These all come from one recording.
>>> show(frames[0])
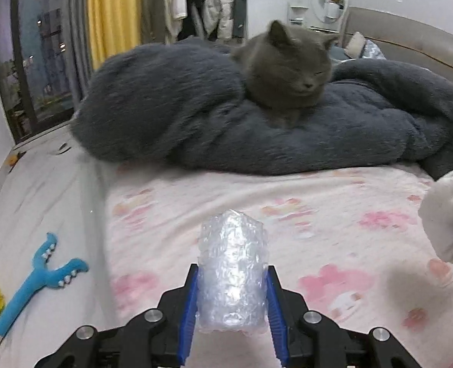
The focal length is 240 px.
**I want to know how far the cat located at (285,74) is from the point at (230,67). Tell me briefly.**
approx 2.8 in

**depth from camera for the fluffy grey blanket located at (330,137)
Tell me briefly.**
The depth is 11.2 in.

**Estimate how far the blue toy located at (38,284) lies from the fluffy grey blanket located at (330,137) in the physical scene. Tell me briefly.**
I get 35.6 in.

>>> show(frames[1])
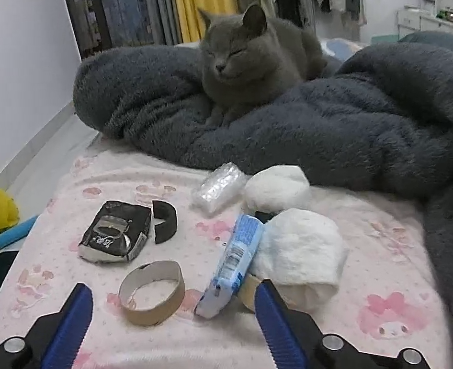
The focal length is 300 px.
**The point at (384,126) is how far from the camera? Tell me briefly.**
It's roughly 12.4 in from the lens.

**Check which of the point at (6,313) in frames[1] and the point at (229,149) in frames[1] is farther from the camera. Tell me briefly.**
It would be the point at (229,149) in frames[1].

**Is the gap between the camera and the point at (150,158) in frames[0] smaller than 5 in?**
No

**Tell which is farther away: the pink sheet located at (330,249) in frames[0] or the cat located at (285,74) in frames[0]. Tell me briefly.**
The cat, by depth.

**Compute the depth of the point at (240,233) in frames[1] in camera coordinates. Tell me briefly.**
Its depth is about 8.4 in.

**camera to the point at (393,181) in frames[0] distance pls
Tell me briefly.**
Roughly 11.5 in.

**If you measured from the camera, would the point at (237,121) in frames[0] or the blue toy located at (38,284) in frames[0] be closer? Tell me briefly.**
That would be the point at (237,121) in frames[0].

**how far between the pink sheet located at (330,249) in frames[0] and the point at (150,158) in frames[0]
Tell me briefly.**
Estimated: 8.5 in.

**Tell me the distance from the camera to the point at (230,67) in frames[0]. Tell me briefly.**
Approximately 10.7 in.

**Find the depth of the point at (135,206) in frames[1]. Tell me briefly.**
Its depth is about 11.7 in.

